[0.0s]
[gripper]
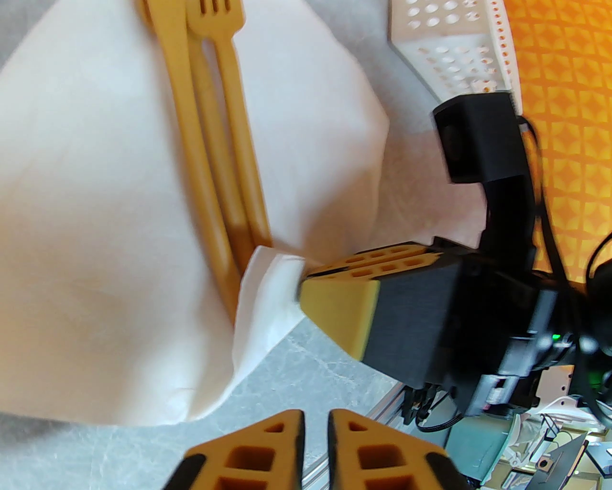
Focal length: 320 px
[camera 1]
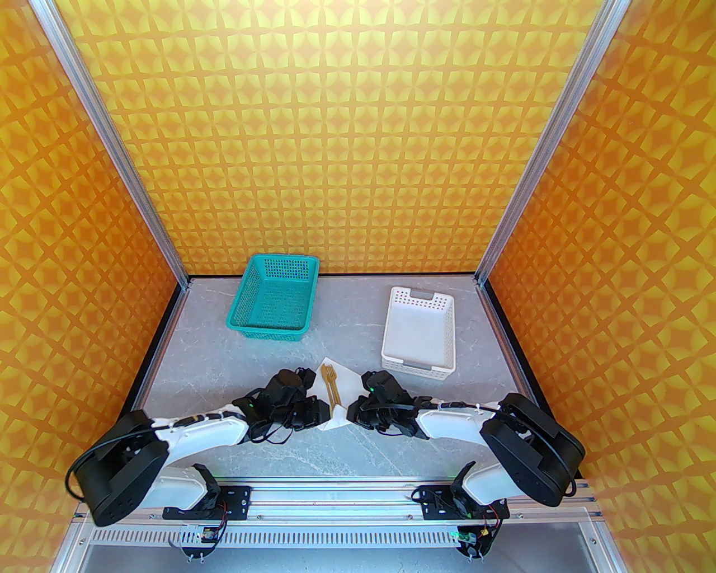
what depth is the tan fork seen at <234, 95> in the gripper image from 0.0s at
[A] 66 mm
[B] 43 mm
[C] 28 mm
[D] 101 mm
[D] 101 mm

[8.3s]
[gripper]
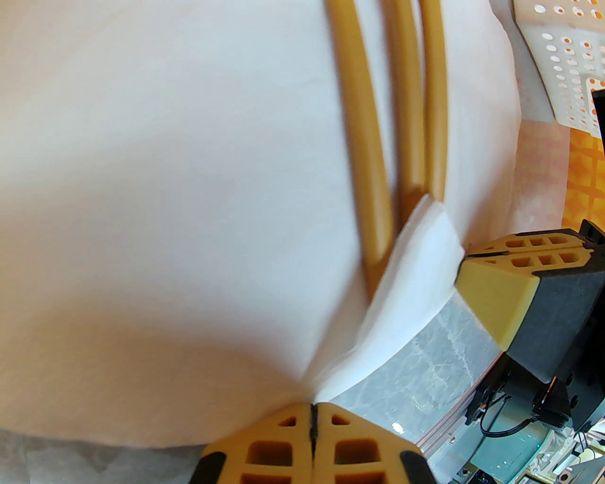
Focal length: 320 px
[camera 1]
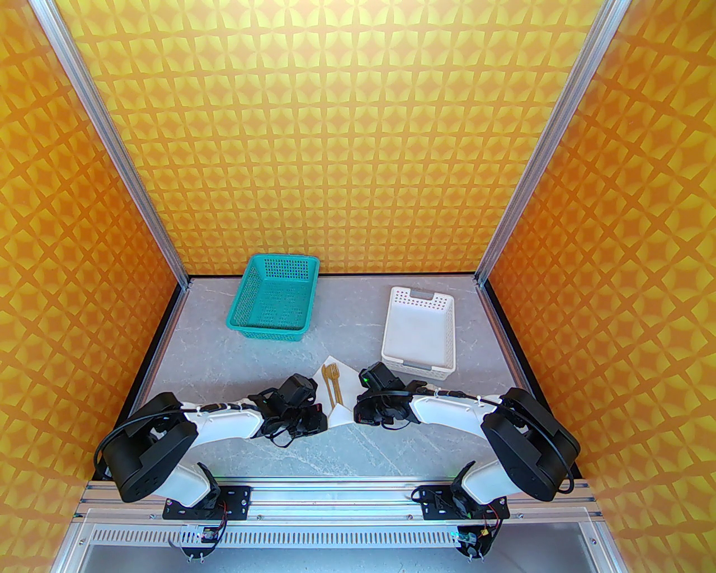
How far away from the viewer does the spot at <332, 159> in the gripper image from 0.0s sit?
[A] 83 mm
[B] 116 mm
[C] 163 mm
[C] 163 mm

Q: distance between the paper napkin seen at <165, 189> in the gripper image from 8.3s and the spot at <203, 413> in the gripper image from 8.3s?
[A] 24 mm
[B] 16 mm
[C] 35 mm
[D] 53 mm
[D] 53 mm

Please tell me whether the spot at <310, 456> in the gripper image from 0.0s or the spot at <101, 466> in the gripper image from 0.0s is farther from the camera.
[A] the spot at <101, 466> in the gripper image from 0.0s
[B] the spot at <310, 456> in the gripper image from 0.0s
[B] the spot at <310, 456> in the gripper image from 0.0s

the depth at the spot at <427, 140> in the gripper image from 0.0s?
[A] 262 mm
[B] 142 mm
[A] 262 mm

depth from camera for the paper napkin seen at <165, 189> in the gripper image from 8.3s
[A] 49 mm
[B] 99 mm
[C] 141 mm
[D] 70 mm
[A] 49 mm

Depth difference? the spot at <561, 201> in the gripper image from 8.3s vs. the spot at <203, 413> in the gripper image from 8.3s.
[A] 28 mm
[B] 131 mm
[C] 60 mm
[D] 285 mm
[D] 285 mm

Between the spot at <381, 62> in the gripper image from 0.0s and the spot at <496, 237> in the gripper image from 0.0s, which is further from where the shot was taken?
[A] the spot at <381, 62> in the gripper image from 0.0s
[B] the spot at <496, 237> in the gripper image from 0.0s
[A] the spot at <381, 62> in the gripper image from 0.0s

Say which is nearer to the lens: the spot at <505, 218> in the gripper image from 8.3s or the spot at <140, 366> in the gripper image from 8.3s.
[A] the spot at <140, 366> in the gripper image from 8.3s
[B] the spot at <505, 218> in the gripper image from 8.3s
[A] the spot at <140, 366> in the gripper image from 8.3s

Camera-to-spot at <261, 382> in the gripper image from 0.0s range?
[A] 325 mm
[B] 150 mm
[B] 150 mm

